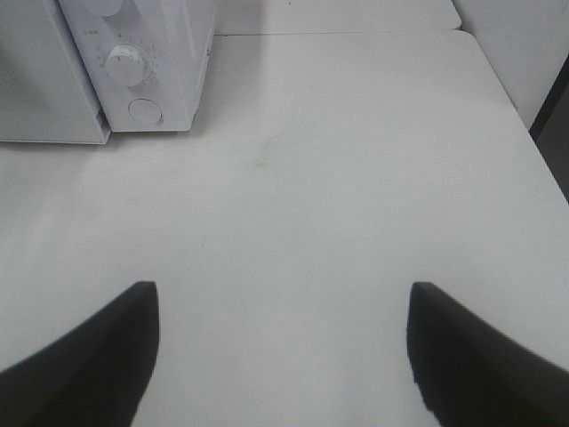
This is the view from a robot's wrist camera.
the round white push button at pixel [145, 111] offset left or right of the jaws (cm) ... left by 14.7
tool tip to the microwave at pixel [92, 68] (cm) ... 42.3
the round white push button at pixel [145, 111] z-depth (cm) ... 49.6
